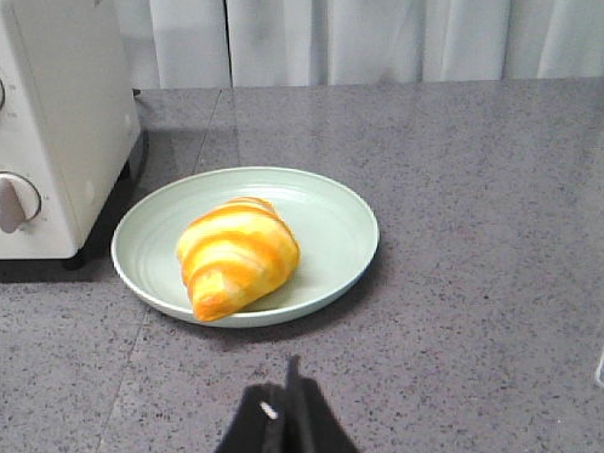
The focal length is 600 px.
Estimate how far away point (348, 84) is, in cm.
74.6
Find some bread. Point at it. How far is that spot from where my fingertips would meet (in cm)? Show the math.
Where the fingertips would meet: at (287, 429), depth ≈ 11.7 cm
Bread: at (239, 252), depth ≈ 37.1 cm
Forward = object depth - fingertip depth = 37.1 - 11.7 = 25.4 cm
Right of the fingertips ≈ -2.3 cm
Down from the fingertips ≈ -4.0 cm
Total distance = sqrt(forward^2 + right^2 + down^2) = sqrt(25.4^2 + (-2.3)^2 + (-4.0)^2) = 25.8 cm
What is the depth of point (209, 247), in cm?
37.6
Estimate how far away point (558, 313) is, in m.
0.397
